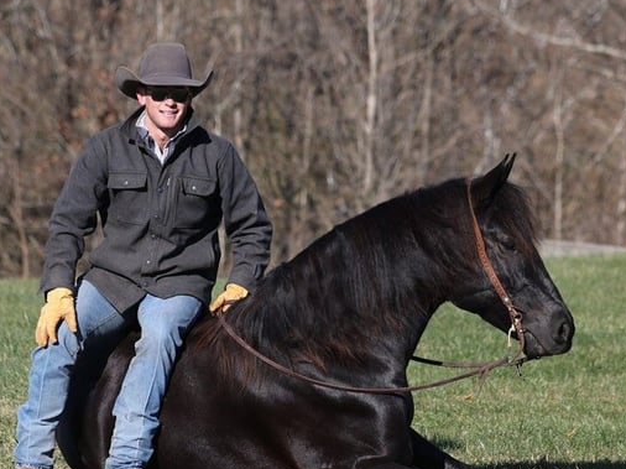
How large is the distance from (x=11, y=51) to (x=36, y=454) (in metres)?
30.2

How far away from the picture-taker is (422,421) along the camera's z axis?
18375 mm

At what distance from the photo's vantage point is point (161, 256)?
1316cm

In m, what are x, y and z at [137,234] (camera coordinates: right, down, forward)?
(-0.80, 0.00, 13.17)

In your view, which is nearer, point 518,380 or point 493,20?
point 518,380

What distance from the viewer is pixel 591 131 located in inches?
1935

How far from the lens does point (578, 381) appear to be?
21.5 m

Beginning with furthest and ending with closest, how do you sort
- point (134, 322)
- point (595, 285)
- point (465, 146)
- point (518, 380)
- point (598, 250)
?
point (465, 146) > point (598, 250) > point (595, 285) > point (518, 380) > point (134, 322)

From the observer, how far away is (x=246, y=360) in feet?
42.0

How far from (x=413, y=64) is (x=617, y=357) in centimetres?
2374

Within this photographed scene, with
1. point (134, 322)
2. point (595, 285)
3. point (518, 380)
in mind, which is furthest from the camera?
point (595, 285)

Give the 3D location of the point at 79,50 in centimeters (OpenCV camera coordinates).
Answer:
(-351, -277, 4348)

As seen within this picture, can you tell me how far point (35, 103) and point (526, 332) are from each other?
101ft

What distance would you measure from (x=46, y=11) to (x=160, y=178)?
31124mm

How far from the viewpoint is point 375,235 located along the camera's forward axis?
12509 millimetres

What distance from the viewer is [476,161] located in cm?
4752

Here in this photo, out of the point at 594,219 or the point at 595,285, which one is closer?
the point at 595,285

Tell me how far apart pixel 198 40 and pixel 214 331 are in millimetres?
32012

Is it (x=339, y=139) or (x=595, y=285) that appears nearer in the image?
(x=595, y=285)

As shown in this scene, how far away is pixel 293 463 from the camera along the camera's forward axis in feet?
42.2

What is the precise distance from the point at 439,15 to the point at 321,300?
35.7 metres

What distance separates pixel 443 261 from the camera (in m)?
12.5

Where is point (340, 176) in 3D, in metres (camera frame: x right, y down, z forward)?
(0.44, -0.92, 45.86)
